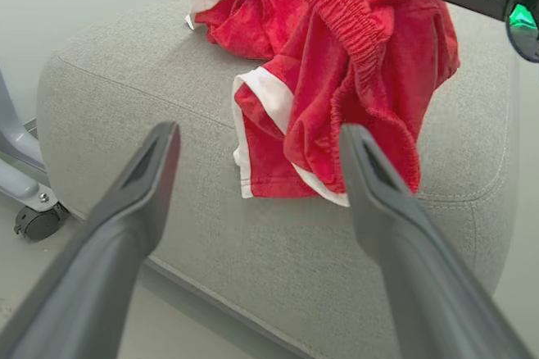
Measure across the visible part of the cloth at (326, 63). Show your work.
Real span ≈ 15.7 cm
Edges: (232, 92), (452, 26)
Apparent span = √((452 − 232)² + (92 − 26)²) = 230 px
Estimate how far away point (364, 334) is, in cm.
38.2
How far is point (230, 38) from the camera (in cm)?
41.8
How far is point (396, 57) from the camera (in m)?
0.26
